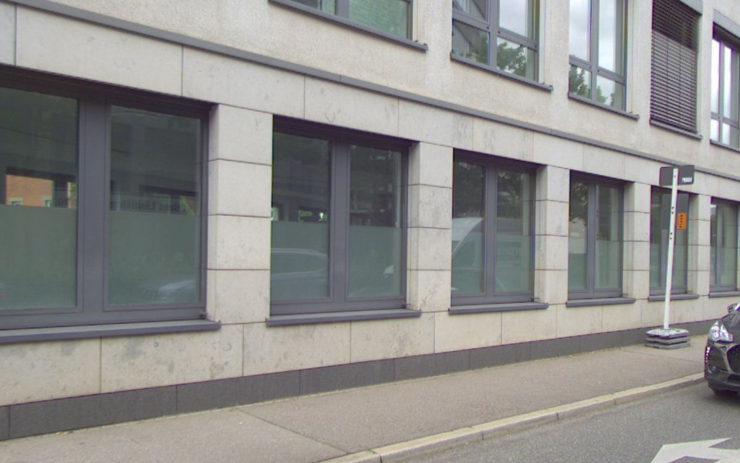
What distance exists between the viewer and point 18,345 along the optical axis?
4.91 meters

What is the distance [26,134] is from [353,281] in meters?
5.10

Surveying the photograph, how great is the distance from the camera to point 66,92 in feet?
17.7

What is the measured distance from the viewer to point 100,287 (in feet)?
18.1

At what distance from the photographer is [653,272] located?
1235cm

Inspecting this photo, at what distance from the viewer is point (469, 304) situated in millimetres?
8540

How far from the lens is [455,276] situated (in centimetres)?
856

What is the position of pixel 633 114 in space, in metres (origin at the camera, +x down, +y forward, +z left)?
(-1.94, 11.37, -4.54)

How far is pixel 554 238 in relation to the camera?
9.69 meters

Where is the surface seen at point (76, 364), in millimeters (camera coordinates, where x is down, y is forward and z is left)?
(1030, 5176, 2365)

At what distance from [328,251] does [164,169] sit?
6.74ft

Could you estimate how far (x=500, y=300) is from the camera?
910 centimetres

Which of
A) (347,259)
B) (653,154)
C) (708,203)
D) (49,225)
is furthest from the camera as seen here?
(708,203)

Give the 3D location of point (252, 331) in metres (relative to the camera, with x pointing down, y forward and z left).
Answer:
(0.94, 6.26, 1.15)

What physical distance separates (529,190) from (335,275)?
4.03 m

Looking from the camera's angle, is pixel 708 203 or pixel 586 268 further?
pixel 708 203

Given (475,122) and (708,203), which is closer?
(475,122)

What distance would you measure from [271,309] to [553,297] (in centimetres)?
496

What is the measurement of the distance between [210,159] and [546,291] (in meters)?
5.60

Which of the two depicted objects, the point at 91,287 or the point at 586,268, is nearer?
the point at 91,287

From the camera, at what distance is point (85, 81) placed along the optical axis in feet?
17.9

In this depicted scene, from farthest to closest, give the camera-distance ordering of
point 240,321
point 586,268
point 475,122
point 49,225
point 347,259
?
1. point 586,268
2. point 475,122
3. point 347,259
4. point 240,321
5. point 49,225

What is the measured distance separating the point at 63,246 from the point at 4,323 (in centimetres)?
73
